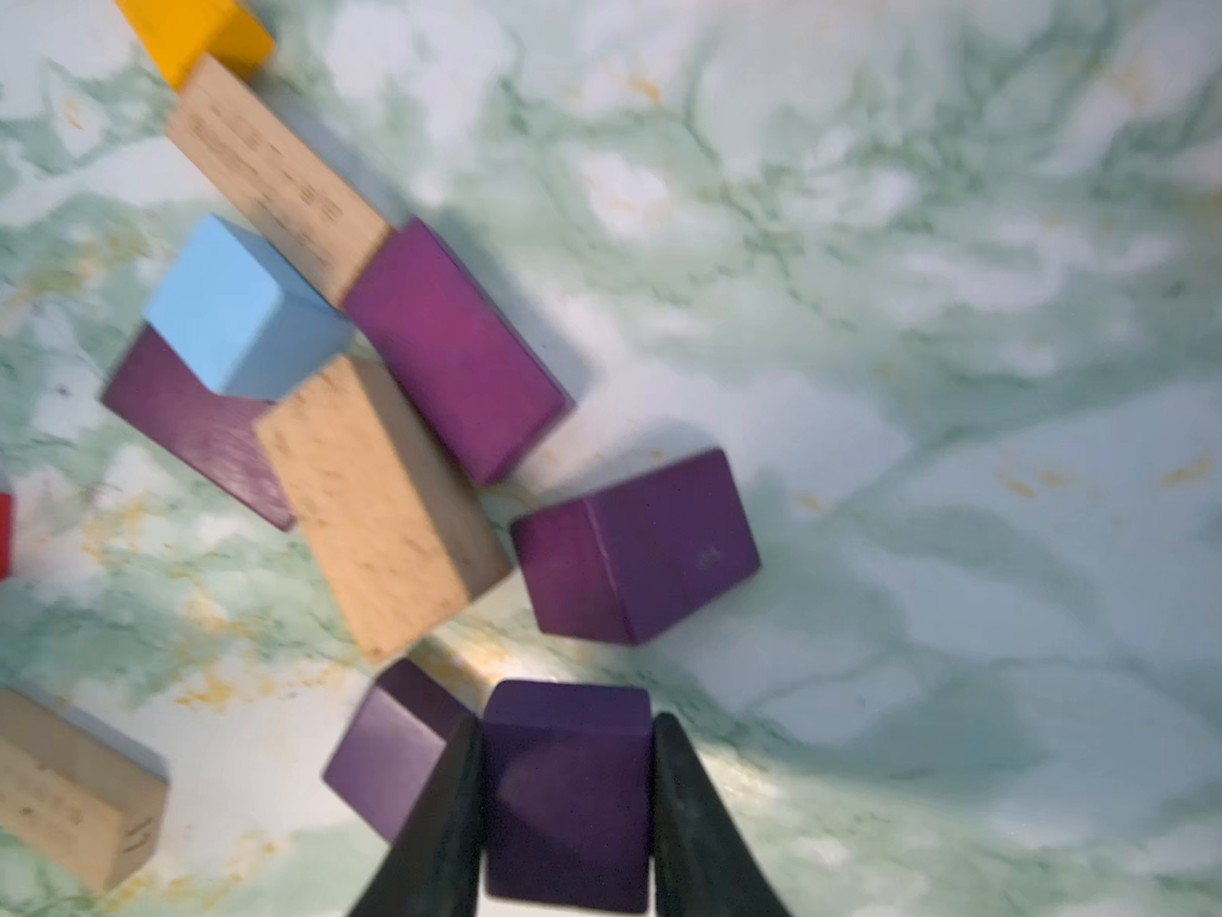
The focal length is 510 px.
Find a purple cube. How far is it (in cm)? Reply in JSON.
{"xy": [636, 552], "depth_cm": 10.7}
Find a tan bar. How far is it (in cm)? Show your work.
Position in the image: (406, 546)
Opposite edges: (320, 373), (442, 621)
Size in pixels = √((442 - 320)² + (621 - 373)²) = 276 px
True size ≈ 5.9 cm
Distance from the camera = focal length · true size / size in pixels = 510 · 5.9 / 276 = 10.9 cm
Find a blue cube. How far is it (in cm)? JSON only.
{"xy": [237, 312], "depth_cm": 12.1}
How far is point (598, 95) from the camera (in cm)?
13.5
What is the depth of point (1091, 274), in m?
0.11
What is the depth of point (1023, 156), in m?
0.11
